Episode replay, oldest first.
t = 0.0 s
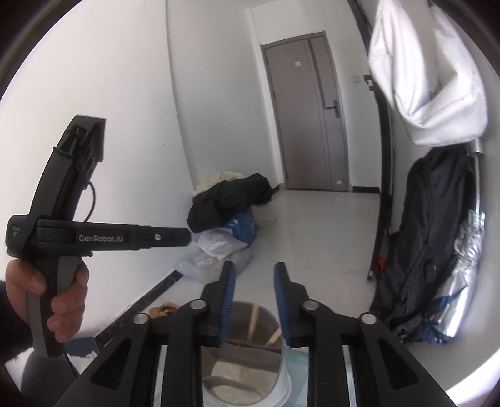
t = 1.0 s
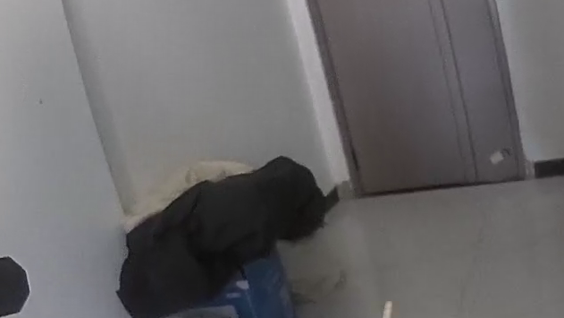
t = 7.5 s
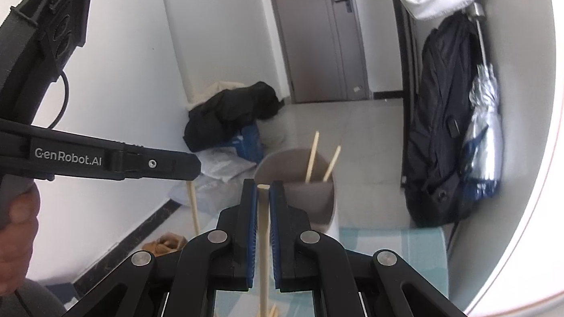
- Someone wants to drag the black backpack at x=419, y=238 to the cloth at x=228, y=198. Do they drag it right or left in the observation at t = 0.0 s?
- left
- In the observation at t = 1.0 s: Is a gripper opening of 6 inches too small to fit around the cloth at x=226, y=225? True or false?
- true
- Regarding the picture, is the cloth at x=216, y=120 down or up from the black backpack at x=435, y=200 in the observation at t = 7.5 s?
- up
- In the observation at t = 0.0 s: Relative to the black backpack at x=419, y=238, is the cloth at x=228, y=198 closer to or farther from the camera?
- farther
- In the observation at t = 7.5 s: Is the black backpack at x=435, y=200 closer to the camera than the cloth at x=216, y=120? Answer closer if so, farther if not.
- closer
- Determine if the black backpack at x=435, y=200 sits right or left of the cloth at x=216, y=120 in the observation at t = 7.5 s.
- right
